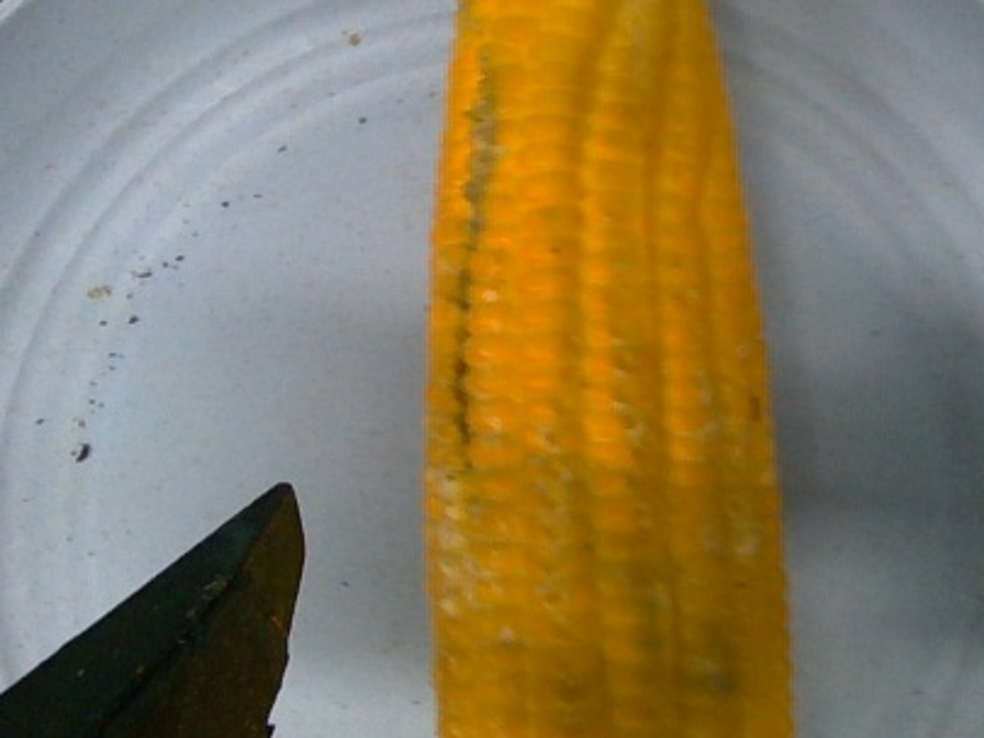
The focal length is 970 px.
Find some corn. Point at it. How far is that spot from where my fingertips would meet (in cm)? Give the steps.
Where the fingertips would meet: pixel (681, 509), depth ≈ 10.0 cm
Corn: pixel (600, 481), depth ≈ 11.8 cm
Forward = object depth - fingertip depth = 11.8 - 10.0 = 1.8 cm
Right of the fingertips ≈ -0.8 cm
Down from the fingertips ≈ 0.1 cm
Straight-line distance = √(forward² + right² + down²) = √(1.8² + (-0.8)² + 0.1²) = 2.0 cm
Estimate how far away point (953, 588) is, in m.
0.159
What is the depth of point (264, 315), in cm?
16.8
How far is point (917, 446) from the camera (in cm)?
16.3
